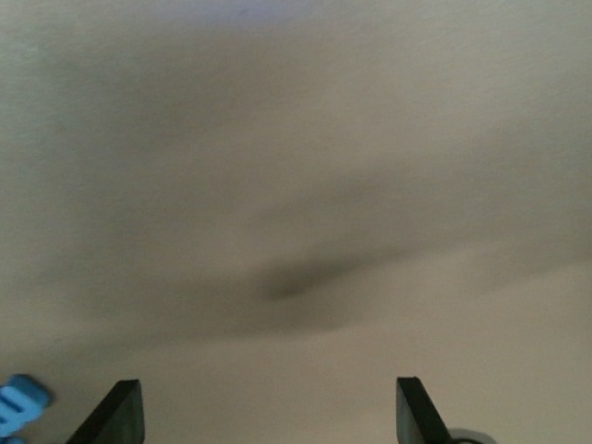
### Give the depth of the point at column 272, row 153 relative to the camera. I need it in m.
Around 0.174 m

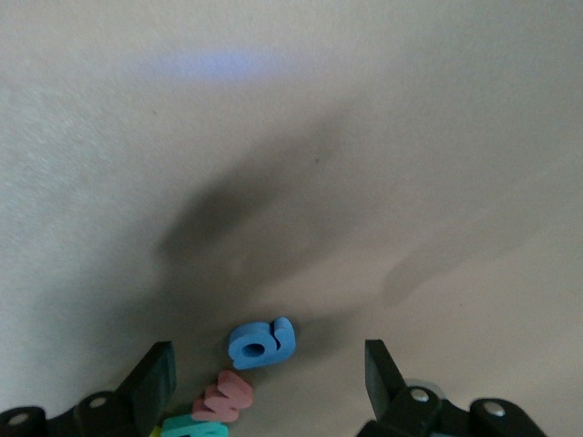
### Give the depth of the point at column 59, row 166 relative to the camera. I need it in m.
Around 0.127 m

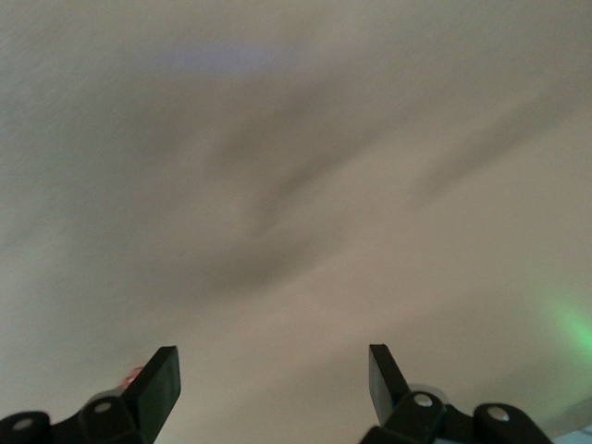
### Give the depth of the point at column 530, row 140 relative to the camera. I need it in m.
Around 0.201 m

